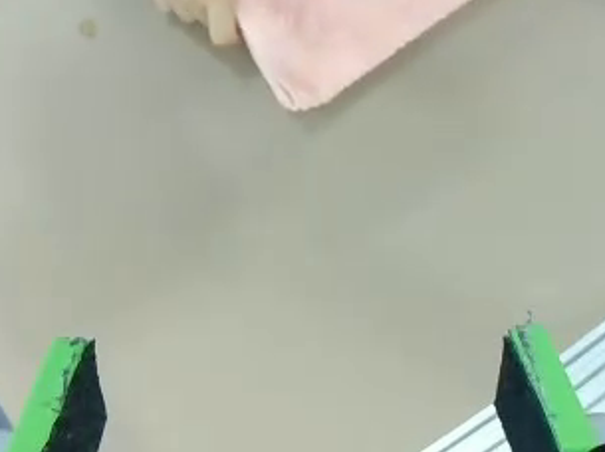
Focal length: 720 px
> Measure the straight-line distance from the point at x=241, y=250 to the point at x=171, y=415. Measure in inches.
~6.4 in
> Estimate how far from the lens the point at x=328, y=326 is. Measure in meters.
~0.633 m
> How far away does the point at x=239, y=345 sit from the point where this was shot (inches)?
~24.8 in
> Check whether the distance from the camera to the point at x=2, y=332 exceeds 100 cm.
No
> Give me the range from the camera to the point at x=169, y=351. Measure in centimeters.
~63.0 cm
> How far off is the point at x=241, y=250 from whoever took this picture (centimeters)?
~63.5 cm
